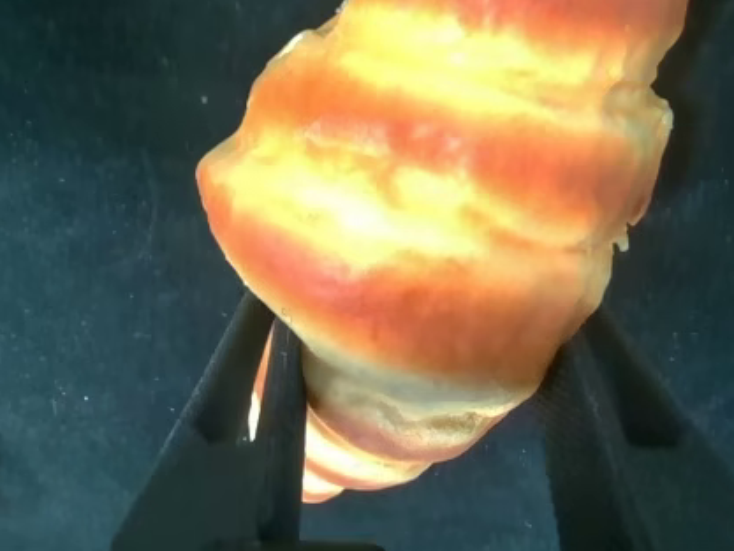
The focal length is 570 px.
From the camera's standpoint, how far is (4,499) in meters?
0.208

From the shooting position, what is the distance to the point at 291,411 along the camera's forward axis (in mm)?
100

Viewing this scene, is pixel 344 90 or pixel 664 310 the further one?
pixel 664 310

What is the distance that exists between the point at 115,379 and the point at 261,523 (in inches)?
4.03

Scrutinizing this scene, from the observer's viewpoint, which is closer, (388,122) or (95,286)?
(388,122)

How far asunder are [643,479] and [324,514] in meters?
0.129

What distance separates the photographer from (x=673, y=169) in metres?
0.109

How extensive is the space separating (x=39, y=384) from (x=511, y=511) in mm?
148

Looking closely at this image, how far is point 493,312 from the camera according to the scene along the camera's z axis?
9.0 cm

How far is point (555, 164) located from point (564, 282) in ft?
0.064

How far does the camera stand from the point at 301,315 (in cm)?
9.4

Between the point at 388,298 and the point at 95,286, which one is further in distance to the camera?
the point at 95,286

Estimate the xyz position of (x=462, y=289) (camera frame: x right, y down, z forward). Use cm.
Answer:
(1.5, 0.2, 8.8)

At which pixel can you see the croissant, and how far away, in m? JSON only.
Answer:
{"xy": [447, 198], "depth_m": 0.086}

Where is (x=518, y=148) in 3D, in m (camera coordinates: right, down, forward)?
(0.022, -0.018, 0.084)

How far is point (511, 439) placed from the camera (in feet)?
0.512

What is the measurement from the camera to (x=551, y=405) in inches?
4.40

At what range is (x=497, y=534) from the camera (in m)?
0.182
